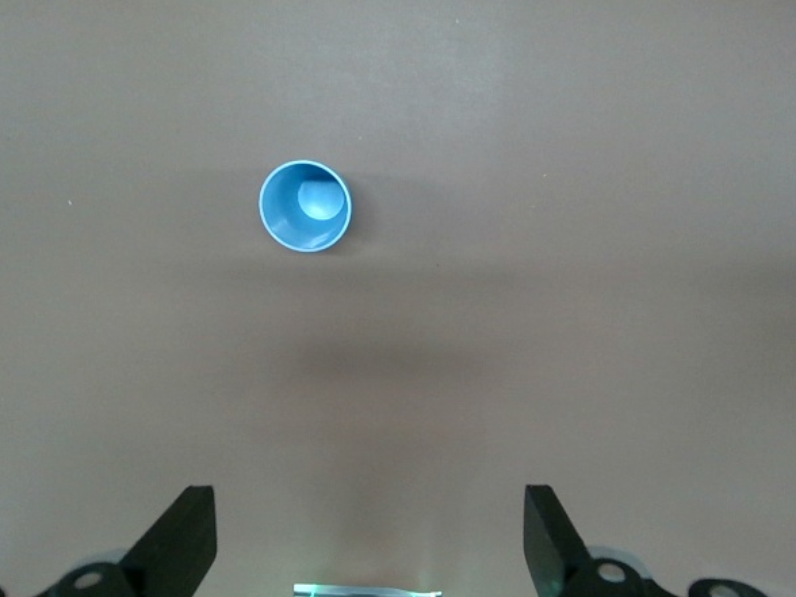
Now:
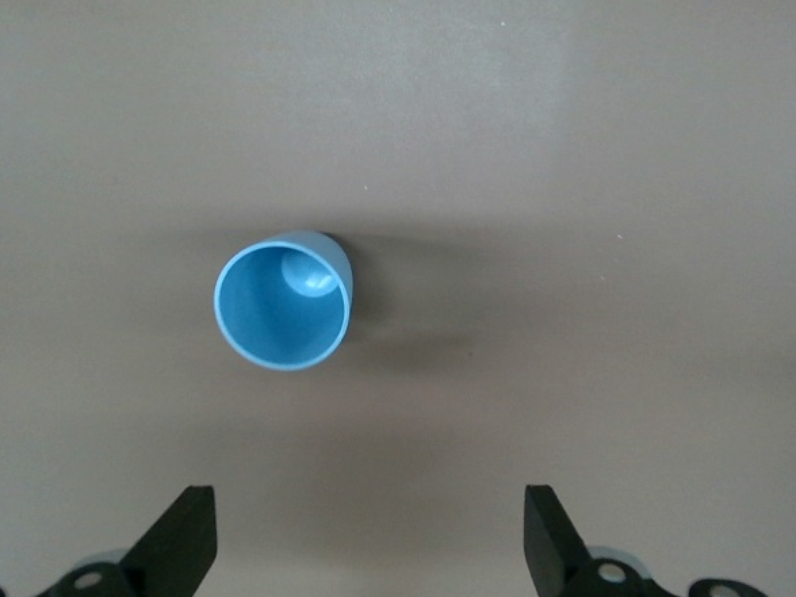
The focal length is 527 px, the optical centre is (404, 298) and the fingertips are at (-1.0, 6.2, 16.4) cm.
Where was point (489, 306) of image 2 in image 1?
[451, 229]
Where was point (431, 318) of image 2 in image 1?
[408, 237]
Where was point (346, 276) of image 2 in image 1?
[348, 192]
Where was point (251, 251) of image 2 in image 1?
[287, 166]
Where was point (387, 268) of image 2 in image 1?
[376, 199]
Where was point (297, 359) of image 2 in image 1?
[312, 245]
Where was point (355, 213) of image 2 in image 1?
[353, 156]
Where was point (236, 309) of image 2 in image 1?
[272, 210]
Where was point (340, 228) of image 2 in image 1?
[342, 167]
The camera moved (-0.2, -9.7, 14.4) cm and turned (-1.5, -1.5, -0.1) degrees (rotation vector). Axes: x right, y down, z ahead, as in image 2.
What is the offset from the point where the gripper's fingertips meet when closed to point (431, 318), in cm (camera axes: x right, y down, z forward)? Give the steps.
Match in image 1: (408, 237)
Lens distortion: small
Corrected for the turn = (408, 237) rotated by (1.5, 1.5, 0.1) degrees = (422, 223)
Shift in y = 223 - 318 = -95 px
Pixels from centre = 223 - 298 = -75 px
Depth = (focal length * move down - pixels from centre * move ahead) / shift = (527 * (-9.7) - (-75) * 14.4) / (-95) = (-5111.9 - (-1080)) / (-95) = -4031.9 / (-95) = 42.4 cm
Right of the camera = (x - centre x) * depth / focal length = (431 - 404) * 42.4 / 527 = 2.2 cm
Down from the camera = (y - centre y) * depth / focal length = (318 - 298) * 42.4 / 527 = 1.6 cm
Offset = (right, down, depth) - fingertips = (2.2, 1.6, 42.4) - (-1.0, 6.2, 16.4) = (3.2, -4.6, 26.0) cm
Between the fingers? no
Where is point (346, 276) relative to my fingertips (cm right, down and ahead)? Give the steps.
Match in image 1: (348, 192)
Lens distortion: small
Corrected for the turn = (348, 192) rotated by (1.5, 1.5, 0.1) degrees = (362, 178)
Shift in y = 178 - 276 = -98 px
Pixels from centre = 178 - 298 = -120 px
Depth = (focal length * move down - pixels from centre * move ahead) / shift = (527 * (-9.7) - (-120) * 14.4) / (-98) = (-5111.9 - (-1728)) / (-98) = -3383.9 / (-98) = 34.5 cm
Right of the camera = (x - centre x) * depth / focal length = (346 - 404) * 34.5 / 527 = -3.8 cm
Down from the camera = (y - centre y) * depth / focal length = (276 - 298) * 34.5 / 527 = -1.4 cm
Offset = (right, down, depth) - fingertips = (-3.8, -1.4, 34.5) - (-1.0, 6.2, 16.4) = (-2.8, -7.6, 18.1) cm
Between the fingers? no
